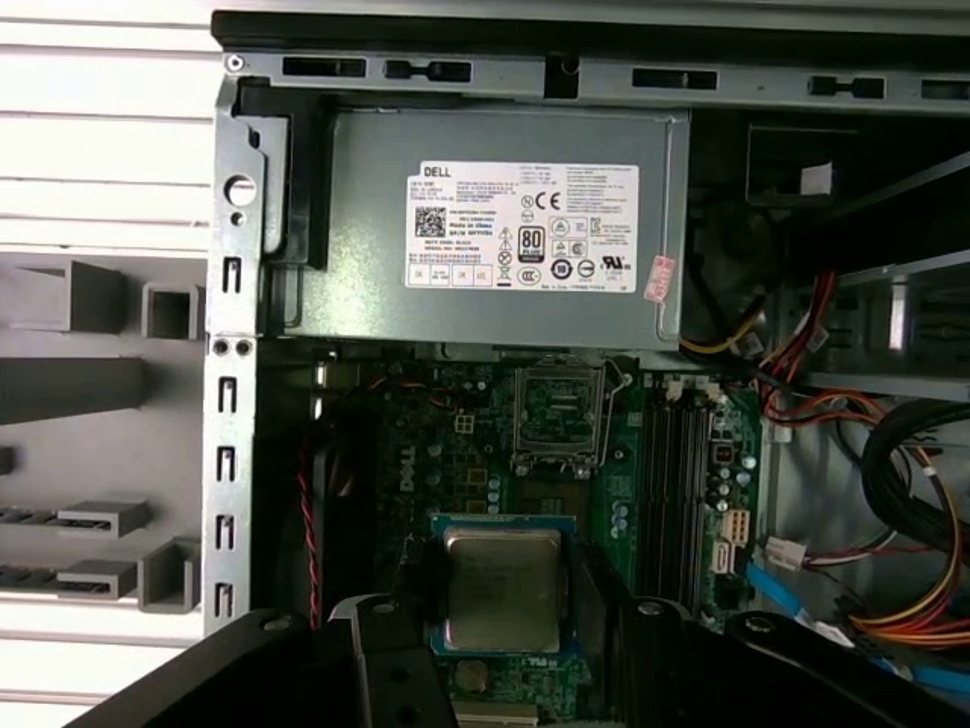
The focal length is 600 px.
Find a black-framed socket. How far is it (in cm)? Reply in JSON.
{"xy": [561, 414], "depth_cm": 34.4}
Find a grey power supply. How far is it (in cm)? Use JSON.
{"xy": [499, 219], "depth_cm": 20.2}
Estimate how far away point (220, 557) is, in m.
0.191
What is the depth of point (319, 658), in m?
0.098
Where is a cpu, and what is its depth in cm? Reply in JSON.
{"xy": [499, 589], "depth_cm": 15.8}
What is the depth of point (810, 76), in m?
0.189
